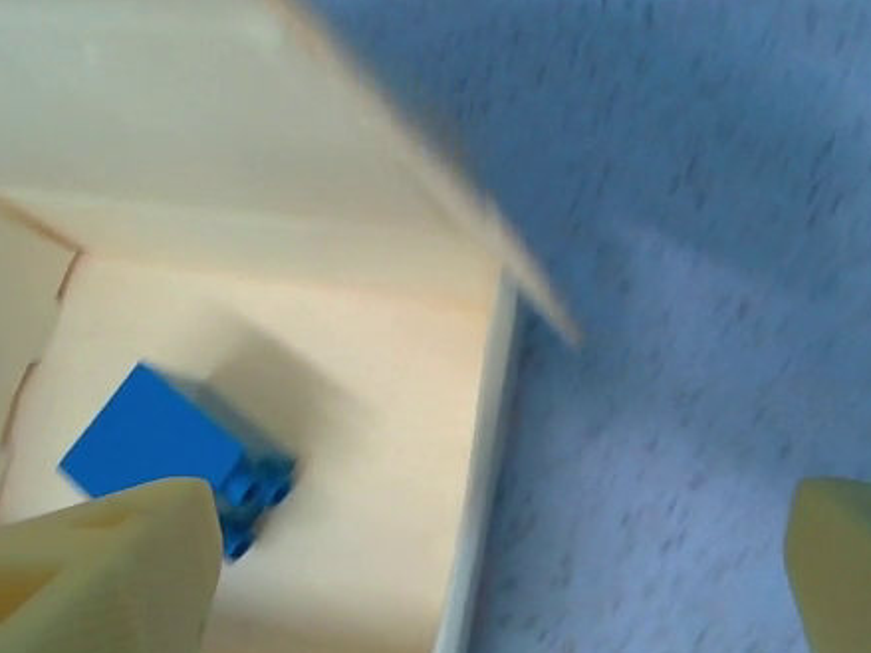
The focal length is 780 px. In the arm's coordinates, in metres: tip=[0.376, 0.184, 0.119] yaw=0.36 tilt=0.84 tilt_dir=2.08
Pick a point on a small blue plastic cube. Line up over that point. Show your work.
Small blue plastic cube: at (165, 427)
Where the gripper would land: (575, 523)
Gap right in the picture ~ -0.095 m
Gap up in the picture ~ 0.022 m
Picture right, in the arm's axes = (cos(yaw), sin(yaw)) = (cos(0.36), sin(0.36)) = (0.936, 0.352)
Picture up, in the arm's axes = (-sin(yaw), cos(yaw)) = (-0.352, 0.936)
Move = gap right * picture right + gap up * picture up = -0.095 * (0.936, 0.352) + 0.022 * (-0.352, 0.936) = (-0.097, -0.013) m
New position = tip + move = (0.376, 0.184) + (-0.097, -0.013) = (0.279, 0.171) m
Length of the move = sqrt((-0.097)**2 + (-0.013)**2) = 0.098 m
Lined up before the move (within 0.02 m)? 0.098 >= 0.02, so no
